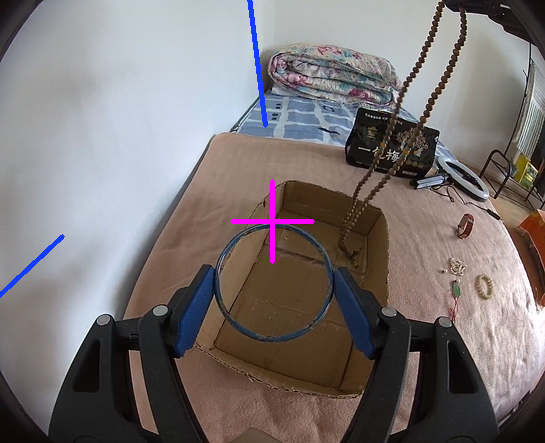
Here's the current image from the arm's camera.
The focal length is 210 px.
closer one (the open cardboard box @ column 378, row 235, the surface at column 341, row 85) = open cardboard box @ column 378, row 235
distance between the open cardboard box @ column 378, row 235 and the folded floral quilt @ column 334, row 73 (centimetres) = 97.6
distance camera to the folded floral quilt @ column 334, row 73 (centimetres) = 87.0
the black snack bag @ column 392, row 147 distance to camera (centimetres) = 42.5
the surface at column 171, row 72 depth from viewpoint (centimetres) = 26.6
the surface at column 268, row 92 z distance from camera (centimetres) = 101.9
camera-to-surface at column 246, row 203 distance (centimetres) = 36.9
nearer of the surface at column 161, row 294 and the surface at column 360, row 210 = surface at column 161, row 294
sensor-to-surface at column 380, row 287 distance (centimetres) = 21.0
